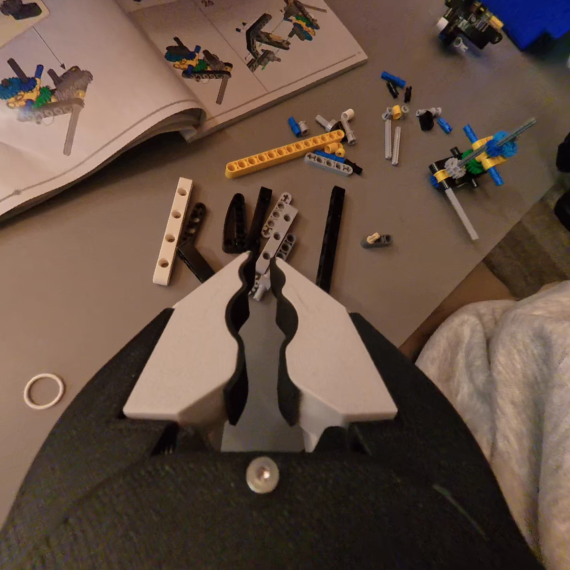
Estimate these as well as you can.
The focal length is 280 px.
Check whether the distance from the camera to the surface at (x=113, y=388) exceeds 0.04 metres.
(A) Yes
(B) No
A
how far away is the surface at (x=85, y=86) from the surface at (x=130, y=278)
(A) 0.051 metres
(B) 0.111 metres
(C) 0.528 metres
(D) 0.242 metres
B
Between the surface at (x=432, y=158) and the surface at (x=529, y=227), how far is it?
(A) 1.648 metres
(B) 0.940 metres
A
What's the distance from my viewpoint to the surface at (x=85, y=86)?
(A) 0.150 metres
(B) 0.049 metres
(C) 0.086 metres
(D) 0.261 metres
A
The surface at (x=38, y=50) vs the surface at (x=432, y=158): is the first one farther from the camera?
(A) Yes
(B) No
B
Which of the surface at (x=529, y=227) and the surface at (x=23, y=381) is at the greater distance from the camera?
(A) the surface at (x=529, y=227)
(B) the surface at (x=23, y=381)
A
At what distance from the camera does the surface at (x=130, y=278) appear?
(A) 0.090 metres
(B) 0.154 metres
B
